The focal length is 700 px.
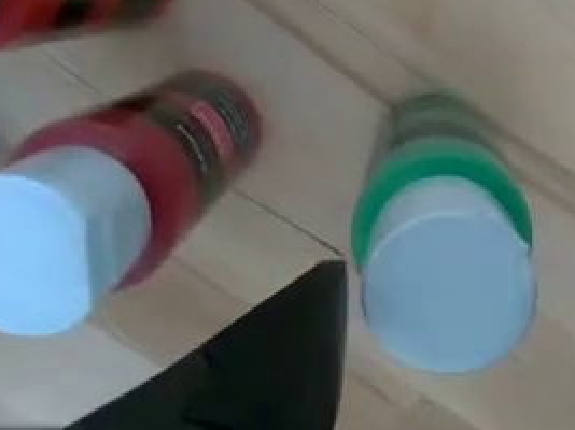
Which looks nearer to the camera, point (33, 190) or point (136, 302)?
point (33, 190)

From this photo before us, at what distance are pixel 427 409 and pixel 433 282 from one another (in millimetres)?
132

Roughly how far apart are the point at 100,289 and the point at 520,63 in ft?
0.41

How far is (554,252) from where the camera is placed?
0.20 meters

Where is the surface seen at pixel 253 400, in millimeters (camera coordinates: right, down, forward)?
(-3, 17, 66)

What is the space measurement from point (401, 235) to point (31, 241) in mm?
56

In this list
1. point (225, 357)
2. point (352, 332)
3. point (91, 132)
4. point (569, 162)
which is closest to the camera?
point (225, 357)

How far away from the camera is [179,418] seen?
6.4 cm

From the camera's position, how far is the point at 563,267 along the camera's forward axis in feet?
0.66

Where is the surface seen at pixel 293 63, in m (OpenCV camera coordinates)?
(0.002, -0.043, 0.196)

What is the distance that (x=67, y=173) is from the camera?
117 mm

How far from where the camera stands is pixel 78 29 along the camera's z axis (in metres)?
0.16

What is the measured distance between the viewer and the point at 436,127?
0.529 ft

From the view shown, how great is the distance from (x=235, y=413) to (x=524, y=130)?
15.0 cm

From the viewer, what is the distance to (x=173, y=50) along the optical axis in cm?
20.1

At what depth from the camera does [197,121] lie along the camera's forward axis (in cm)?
16.1

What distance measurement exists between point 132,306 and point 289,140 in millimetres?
74

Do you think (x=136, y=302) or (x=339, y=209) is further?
(x=136, y=302)

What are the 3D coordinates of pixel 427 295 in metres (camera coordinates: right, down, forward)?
(0.021, 0.012, 0.104)

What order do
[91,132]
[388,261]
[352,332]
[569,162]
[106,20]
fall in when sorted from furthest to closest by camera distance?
[352,332]
[569,162]
[106,20]
[91,132]
[388,261]

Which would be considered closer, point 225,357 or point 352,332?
point 225,357

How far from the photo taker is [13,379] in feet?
0.81

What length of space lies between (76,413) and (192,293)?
60 mm
